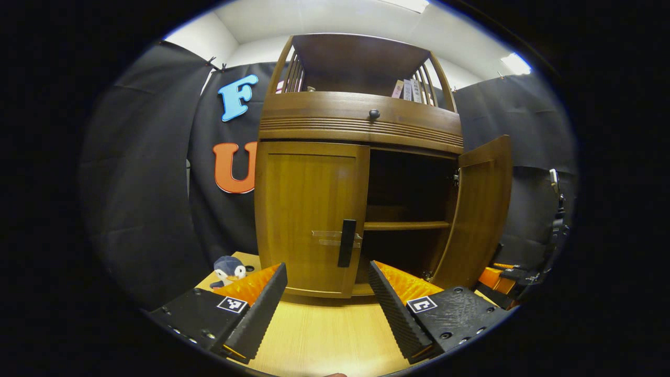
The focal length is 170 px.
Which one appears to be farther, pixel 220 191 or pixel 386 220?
pixel 220 191

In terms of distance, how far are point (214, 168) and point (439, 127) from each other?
96.9cm

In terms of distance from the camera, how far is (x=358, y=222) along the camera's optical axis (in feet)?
1.280

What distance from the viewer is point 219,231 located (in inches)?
30.14

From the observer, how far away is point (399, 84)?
1.806 feet

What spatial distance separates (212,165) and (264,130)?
584 millimetres

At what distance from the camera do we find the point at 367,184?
14.85 inches

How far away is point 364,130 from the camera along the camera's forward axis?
1.171 feet

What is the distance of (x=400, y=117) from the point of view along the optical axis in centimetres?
35.6

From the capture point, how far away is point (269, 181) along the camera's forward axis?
1.194 feet

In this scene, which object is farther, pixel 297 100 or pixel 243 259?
pixel 243 259

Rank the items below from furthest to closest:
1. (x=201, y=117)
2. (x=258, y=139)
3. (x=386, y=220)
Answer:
1. (x=201, y=117)
2. (x=386, y=220)
3. (x=258, y=139)

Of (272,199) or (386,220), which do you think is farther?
(386,220)

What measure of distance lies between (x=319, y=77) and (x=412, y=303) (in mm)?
963

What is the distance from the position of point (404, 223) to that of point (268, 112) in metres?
0.471

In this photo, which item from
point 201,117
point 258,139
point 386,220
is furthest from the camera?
point 201,117

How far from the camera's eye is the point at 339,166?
0.368 metres

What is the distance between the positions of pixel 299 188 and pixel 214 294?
12.49 inches

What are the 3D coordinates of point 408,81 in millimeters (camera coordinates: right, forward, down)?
(337, 550, -559)

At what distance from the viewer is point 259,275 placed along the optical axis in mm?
109

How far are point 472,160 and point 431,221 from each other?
0.738ft

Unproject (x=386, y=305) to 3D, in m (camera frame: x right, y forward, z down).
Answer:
(0.036, 0.086, 0.091)

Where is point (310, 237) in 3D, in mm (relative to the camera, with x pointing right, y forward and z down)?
(-59, 391, 131)
